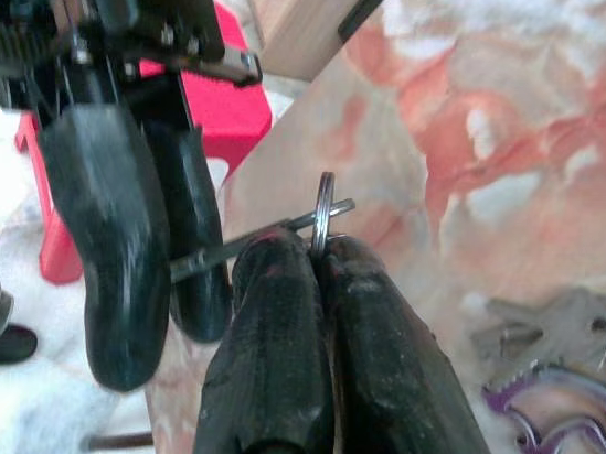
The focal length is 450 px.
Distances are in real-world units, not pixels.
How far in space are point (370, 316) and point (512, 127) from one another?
16.6cm

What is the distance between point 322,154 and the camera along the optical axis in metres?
0.298

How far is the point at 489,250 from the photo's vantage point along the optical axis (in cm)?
20.6

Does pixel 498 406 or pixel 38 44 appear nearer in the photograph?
pixel 38 44

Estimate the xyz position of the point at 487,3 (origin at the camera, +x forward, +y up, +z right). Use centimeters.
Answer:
(20.3, 10.3, 8.5)

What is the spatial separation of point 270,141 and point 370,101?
0.106 meters

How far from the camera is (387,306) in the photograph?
6.6cm

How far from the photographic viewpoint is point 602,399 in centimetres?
16.9

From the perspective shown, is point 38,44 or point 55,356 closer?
point 38,44

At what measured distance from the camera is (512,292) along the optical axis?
197 mm

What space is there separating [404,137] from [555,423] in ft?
0.501

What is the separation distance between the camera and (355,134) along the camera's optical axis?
0.895 feet

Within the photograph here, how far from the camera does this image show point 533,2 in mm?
187

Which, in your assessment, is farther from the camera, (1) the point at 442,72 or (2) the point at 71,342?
(2) the point at 71,342

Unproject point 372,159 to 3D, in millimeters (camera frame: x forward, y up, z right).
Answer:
(263, 41, 40)

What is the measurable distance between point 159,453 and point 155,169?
0.580 meters

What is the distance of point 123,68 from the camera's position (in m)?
0.117

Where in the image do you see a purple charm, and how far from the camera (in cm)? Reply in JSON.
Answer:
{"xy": [569, 431], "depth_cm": 18.0}
